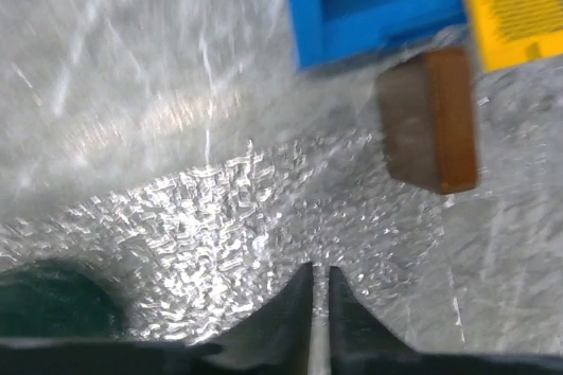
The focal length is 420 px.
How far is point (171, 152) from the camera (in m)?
0.232
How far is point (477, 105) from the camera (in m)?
0.253
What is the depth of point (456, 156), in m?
0.171
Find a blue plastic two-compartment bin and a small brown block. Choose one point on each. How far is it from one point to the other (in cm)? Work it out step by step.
Blue plastic two-compartment bin: at (385, 10), depth ≈ 18.0 cm
Small brown block: at (425, 94), depth ≈ 17.1 cm
Offset across the image ≈ 4.3 cm
Depth offset = 18.0 − 17.1 = 0.9 cm
Straight-line distance = √(offset across the image² + depth offset²) = √(4.3² + 0.9²) = 4.4 cm
